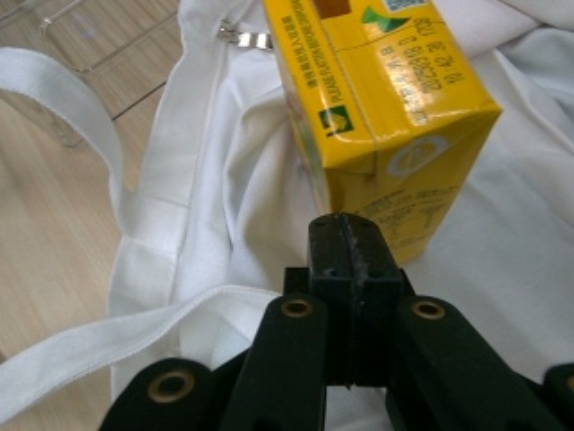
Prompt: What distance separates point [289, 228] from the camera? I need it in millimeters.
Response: Maybe 183 mm.

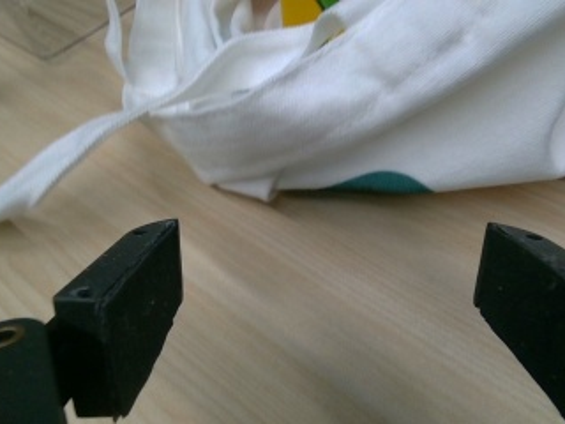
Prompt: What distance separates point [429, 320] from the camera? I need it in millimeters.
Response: Maybe 135 mm.

